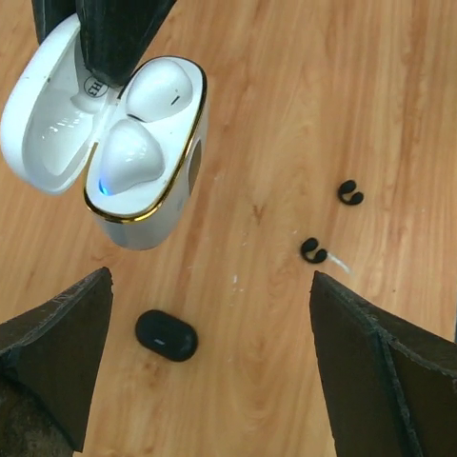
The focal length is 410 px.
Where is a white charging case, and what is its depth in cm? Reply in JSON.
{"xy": [165, 214], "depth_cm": 10.2}
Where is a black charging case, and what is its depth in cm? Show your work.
Position in the image: (166, 334)
Endpoints: (137, 319), (196, 351)
Size in pixels = sqrt((196 - 137)^2 + (351 - 319)^2) = 67 px
True size: about 6.7 cm
Depth = focal length * true size / size in pixels = 410 * 6.7 / 67 = 41.0 cm
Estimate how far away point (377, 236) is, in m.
0.414
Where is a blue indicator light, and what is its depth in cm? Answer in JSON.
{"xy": [101, 186], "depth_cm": 9.6}
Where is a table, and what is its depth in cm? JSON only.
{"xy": [374, 95], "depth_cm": 45.8}
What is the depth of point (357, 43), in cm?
48.0
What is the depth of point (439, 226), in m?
0.406
